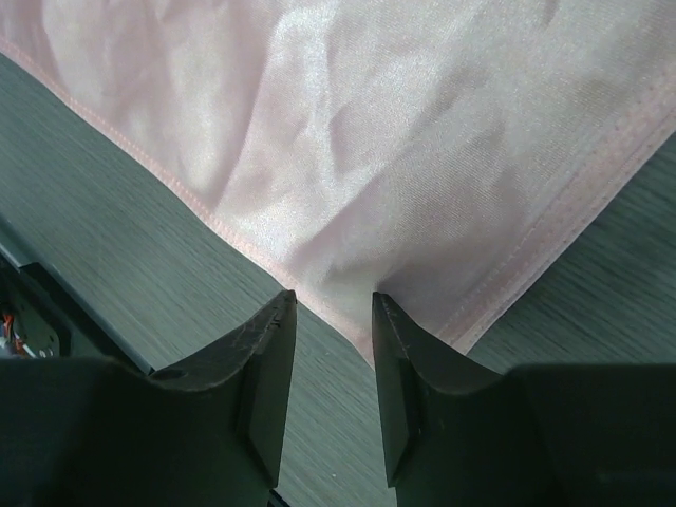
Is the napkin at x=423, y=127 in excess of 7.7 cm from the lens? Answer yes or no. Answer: Yes
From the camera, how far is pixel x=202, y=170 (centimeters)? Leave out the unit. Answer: 17.7
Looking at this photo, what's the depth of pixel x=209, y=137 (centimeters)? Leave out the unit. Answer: 16.8
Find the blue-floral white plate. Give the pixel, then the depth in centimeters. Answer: No blue-floral white plate in view
